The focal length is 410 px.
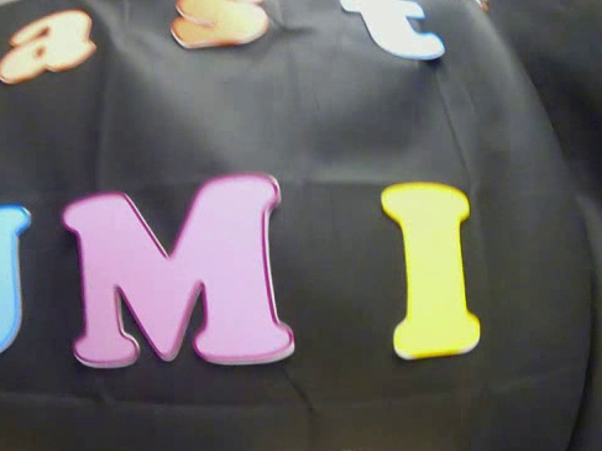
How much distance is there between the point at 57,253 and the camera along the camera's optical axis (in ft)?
1.839

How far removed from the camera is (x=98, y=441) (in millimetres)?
495

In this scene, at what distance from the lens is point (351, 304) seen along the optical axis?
23.20 inches

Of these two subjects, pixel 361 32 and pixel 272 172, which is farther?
pixel 361 32

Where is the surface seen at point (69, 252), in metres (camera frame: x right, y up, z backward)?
(-0.373, -0.039, -0.564)

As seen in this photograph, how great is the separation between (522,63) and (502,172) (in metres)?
0.457

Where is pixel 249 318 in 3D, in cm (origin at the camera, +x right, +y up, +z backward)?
(-7.5, -15.3, -55.9)

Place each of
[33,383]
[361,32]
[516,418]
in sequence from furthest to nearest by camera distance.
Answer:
[361,32]
[516,418]
[33,383]

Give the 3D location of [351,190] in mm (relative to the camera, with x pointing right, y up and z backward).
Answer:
(84, 66, -651)

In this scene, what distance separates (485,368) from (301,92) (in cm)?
64.6

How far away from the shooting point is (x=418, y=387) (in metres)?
0.571

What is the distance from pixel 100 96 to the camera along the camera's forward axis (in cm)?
66.2

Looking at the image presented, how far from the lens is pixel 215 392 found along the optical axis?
0.535 meters

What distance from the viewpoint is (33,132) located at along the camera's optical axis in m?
0.626

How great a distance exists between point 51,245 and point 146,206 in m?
0.182

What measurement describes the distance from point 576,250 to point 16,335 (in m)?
1.080

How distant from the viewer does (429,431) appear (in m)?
0.563

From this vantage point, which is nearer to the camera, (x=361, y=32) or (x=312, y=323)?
(x=312, y=323)

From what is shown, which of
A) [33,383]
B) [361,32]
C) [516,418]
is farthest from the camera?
[361,32]

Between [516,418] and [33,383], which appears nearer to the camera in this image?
[33,383]

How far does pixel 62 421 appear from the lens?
49.1 centimetres

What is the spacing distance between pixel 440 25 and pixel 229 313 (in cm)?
94.7

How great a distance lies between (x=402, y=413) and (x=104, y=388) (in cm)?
48.7
